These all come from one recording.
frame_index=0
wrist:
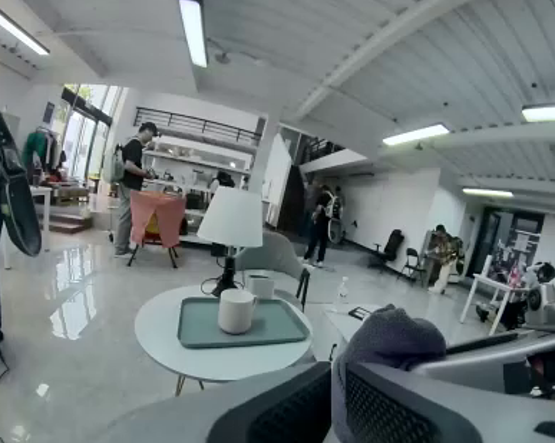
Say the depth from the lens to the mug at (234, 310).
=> 0.50 m from the camera.
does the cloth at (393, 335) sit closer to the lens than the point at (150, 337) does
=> Yes
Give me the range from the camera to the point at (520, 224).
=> Roughly 3.41 m from the viewpoint.
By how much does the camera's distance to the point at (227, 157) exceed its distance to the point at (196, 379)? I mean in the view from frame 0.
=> Something like 3.90 m.
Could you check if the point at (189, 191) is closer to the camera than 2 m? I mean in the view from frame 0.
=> No
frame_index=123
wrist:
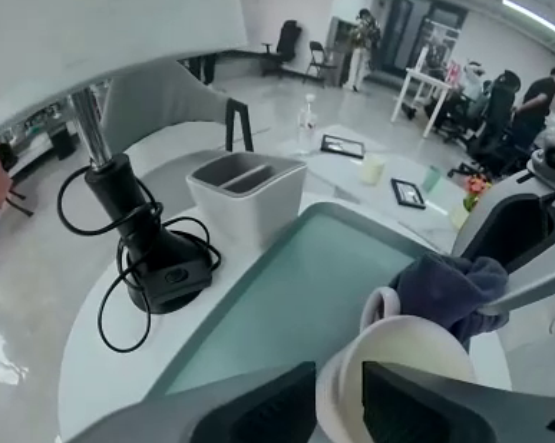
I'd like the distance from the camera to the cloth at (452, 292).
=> Its depth is about 0.09 m.
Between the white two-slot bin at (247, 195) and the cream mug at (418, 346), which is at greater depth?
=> The more distant is the white two-slot bin.
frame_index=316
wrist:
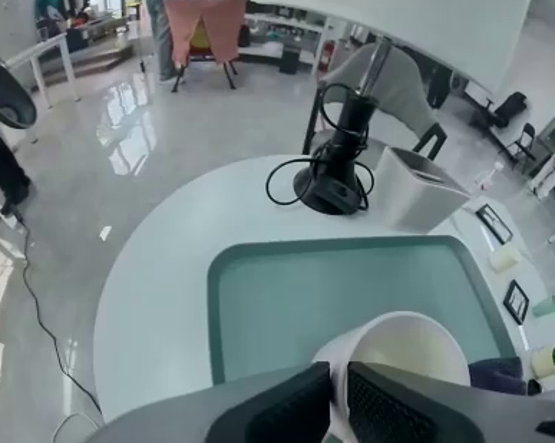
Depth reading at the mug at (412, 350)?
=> It's about 0.10 m away.
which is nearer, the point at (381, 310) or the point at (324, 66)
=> The point at (381, 310) is closer.
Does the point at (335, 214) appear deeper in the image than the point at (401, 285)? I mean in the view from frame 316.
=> Yes
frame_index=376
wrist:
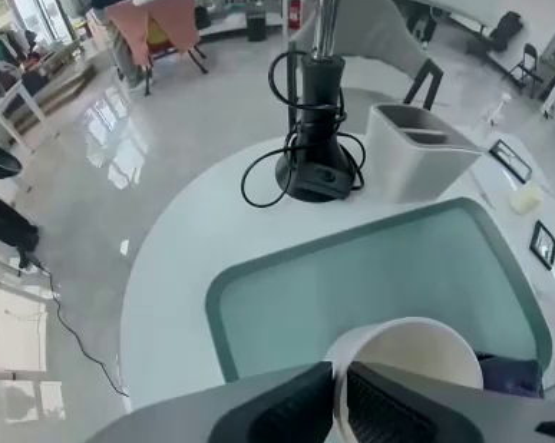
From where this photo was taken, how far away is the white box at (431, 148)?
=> The camera is 0.16 m from the white box at (431, 148).
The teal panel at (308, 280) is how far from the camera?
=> 0.20 m, roughly.
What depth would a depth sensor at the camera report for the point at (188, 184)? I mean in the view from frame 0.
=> 3.61 m.
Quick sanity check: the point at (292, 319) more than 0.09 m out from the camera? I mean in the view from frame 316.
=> Yes
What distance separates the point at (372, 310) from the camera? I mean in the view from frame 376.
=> Roughly 0.17 m from the viewpoint.
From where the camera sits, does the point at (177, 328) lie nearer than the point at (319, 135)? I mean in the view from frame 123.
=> Yes
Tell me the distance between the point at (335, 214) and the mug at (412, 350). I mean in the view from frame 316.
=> 0.19 m
